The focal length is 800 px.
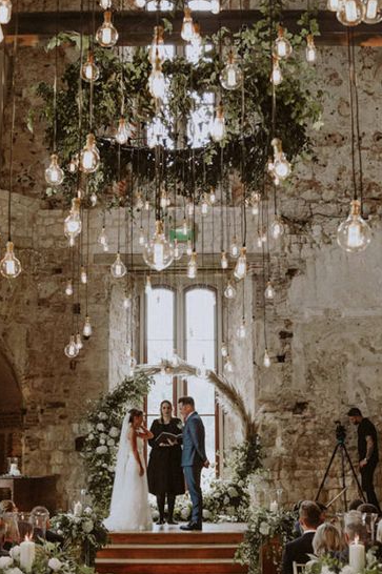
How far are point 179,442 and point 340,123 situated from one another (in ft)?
22.0

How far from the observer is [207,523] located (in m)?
12.1

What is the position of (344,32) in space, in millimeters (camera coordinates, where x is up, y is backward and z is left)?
(2246, -7268, -1355)

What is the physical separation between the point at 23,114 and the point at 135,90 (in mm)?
6264

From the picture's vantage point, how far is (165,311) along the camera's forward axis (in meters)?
14.6

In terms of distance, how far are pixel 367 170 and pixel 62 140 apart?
6869 millimetres

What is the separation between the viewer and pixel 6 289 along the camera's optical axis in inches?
511

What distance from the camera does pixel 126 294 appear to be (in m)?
14.1

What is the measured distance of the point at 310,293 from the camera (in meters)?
13.7

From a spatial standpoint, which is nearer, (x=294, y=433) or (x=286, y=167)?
(x=286, y=167)

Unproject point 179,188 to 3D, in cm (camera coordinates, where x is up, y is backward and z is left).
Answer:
(132, -1087, 16)

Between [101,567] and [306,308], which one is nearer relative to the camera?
[101,567]

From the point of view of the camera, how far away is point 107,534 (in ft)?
29.6

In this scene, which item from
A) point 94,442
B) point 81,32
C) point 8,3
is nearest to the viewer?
point 8,3

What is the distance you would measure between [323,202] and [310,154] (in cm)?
453

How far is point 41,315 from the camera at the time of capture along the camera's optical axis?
13546 mm

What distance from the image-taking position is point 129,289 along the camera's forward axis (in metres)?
14.4

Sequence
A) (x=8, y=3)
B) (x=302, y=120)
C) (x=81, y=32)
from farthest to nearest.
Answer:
1. (x=302, y=120)
2. (x=81, y=32)
3. (x=8, y=3)

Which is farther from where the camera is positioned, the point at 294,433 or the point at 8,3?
the point at 294,433

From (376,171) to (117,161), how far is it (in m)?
6.06

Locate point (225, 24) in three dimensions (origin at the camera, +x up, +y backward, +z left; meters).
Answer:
(2.39, -7.49, -0.31)

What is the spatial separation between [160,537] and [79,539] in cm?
168

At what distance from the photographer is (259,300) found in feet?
44.8
